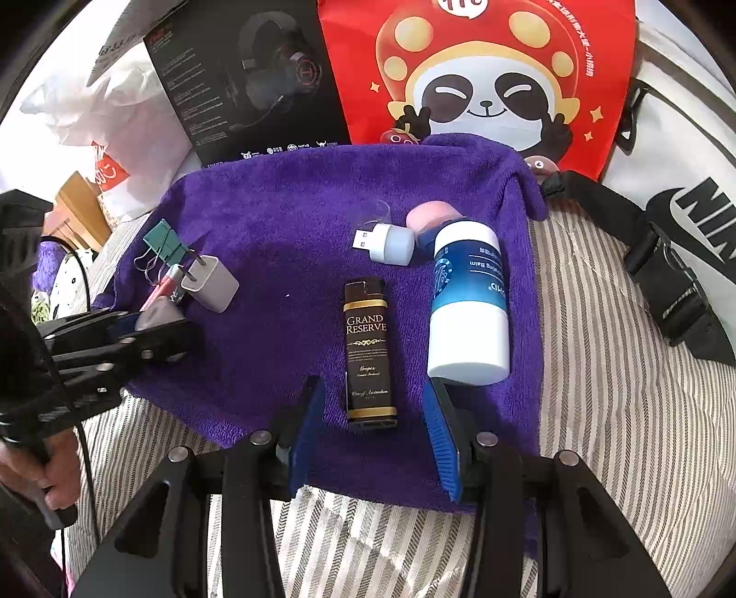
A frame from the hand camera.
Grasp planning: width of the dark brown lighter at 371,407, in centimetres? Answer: The dark brown lighter at 371,407 measures 2.0 centimetres across.
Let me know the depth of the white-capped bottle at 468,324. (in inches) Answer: The camera sees the white-capped bottle at 468,324 at a depth of 4.2 inches.
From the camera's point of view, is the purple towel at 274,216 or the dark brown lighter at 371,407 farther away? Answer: Of the dark brown lighter at 371,407 and the purple towel at 274,216, the more remote from the camera is the purple towel.
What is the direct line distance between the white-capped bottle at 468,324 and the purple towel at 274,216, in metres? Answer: The direct distance between the white-capped bottle at 468,324 and the purple towel at 274,216 works out to 0.178 metres.
